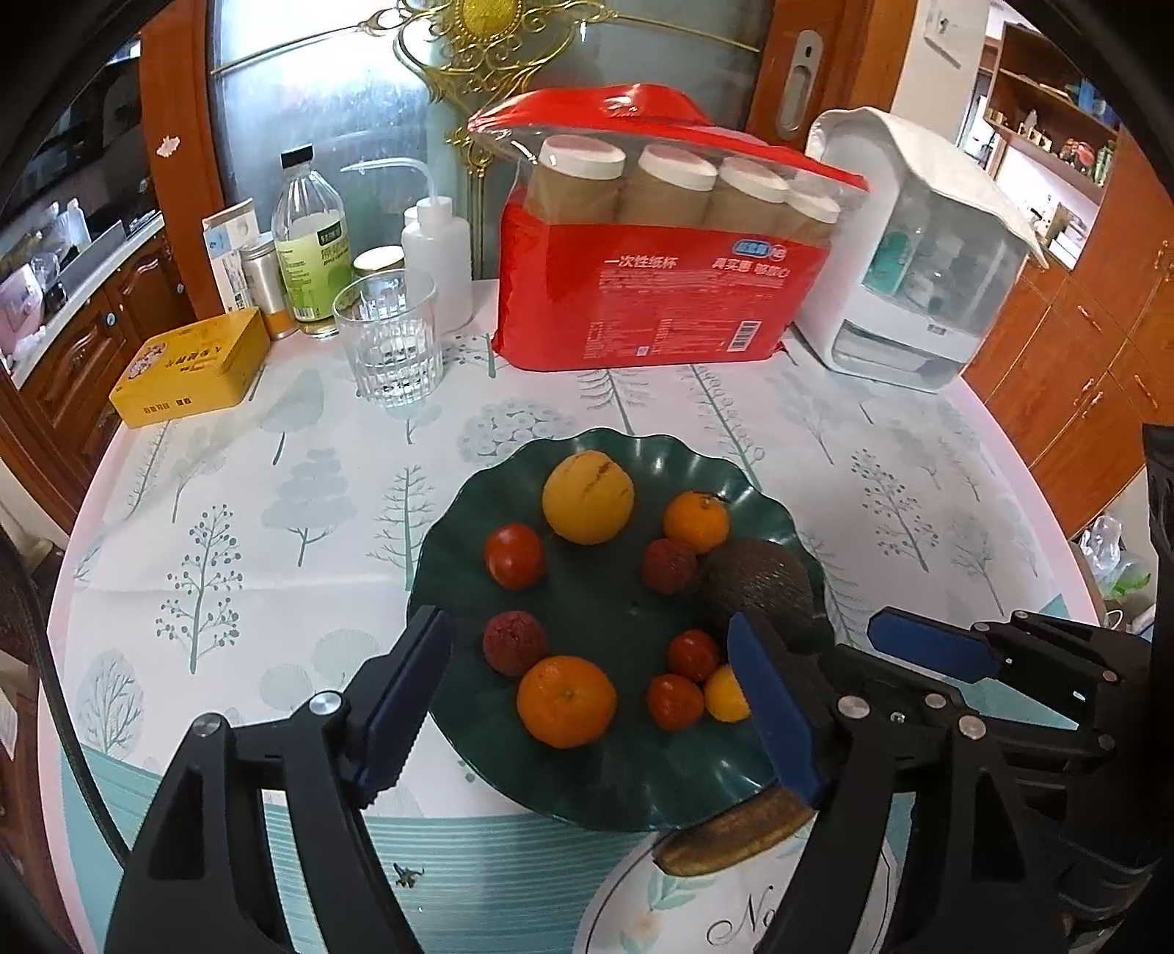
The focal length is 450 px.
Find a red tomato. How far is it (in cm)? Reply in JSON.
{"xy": [515, 561], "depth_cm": 23.9}
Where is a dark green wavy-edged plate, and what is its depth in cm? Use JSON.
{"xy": [637, 780], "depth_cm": 19.1}
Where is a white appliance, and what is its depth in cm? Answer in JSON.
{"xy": [907, 296], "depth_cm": 34.5}
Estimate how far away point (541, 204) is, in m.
0.238
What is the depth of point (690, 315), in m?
0.345
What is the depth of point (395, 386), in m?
0.324
